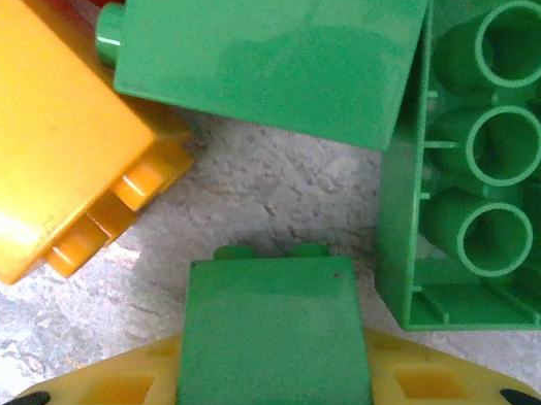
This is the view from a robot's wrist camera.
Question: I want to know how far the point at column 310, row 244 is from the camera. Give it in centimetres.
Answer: 8.4 centimetres

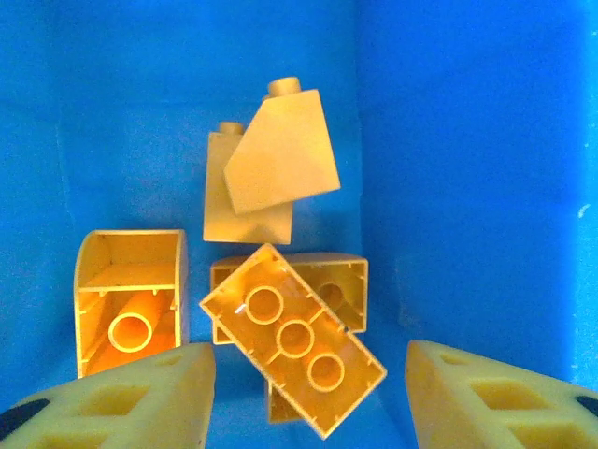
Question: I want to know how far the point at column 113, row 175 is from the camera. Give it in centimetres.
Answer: 15.1 centimetres

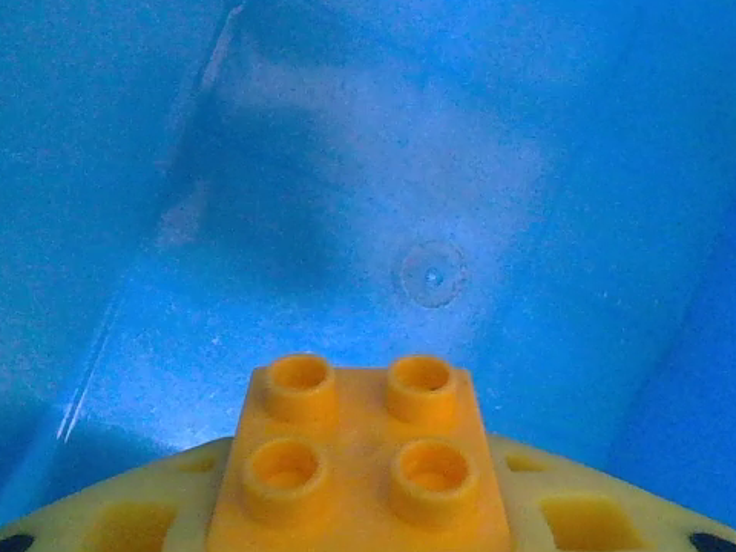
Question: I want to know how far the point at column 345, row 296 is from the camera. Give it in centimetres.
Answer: 13.9 centimetres

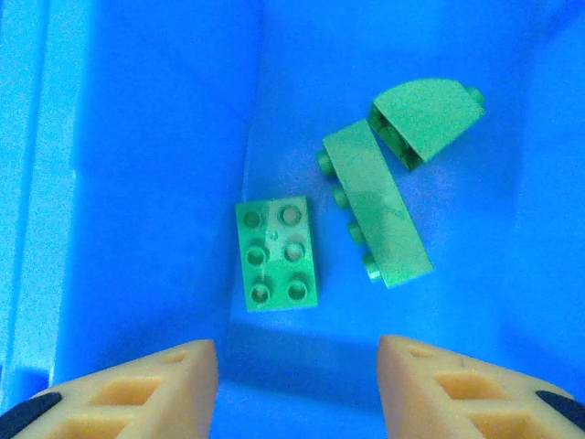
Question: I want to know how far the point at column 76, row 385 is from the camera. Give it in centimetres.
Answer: 6.7 centimetres

